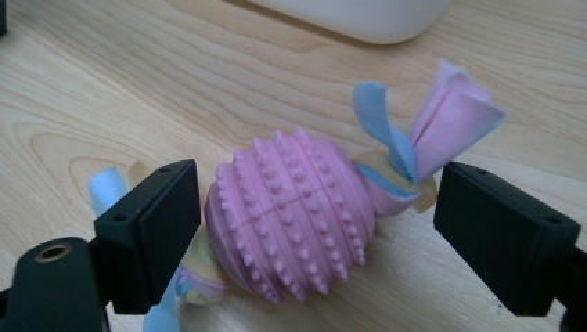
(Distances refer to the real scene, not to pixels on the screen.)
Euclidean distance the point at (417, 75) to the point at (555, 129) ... 7.0 cm
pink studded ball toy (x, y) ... (294, 213)
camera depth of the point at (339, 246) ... 7.5 cm
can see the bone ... No
